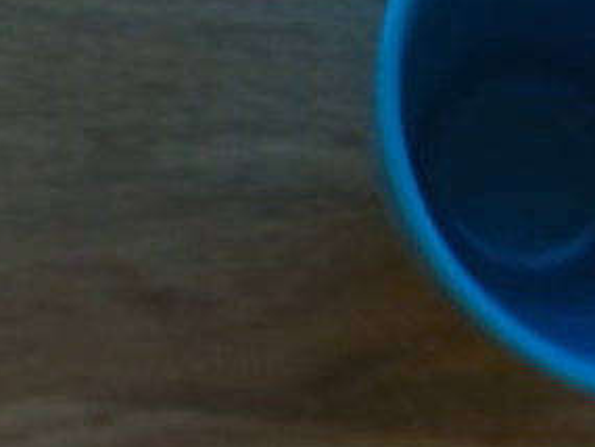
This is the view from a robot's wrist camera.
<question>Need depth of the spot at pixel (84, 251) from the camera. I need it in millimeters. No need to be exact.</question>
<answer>Approx. 281 mm.</answer>
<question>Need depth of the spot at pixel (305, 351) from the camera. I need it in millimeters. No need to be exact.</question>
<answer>Approx. 285 mm.</answer>
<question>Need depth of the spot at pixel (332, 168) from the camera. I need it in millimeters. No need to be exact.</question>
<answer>Approx. 287 mm.</answer>
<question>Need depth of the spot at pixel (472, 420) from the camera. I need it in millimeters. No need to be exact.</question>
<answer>Approx. 287 mm.</answer>
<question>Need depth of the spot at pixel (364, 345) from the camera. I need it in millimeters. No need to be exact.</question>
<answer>Approx. 286 mm.</answer>
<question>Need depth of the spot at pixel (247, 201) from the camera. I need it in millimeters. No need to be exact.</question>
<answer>Approx. 285 mm.</answer>
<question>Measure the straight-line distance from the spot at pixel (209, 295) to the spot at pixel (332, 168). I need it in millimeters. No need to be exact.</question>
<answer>Approx. 40 mm.</answer>
